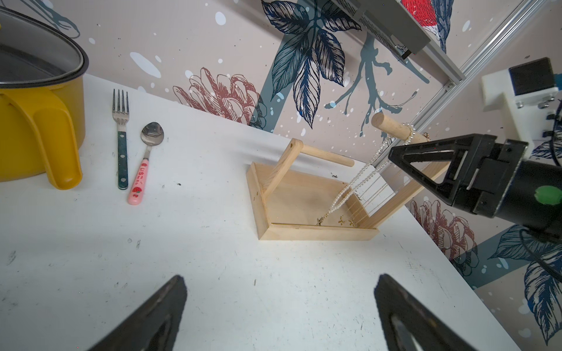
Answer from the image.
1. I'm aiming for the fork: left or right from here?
Left
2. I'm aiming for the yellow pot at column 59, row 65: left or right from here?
Left
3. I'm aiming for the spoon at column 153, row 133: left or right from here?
Left
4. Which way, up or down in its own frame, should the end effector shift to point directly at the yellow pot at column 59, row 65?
Up
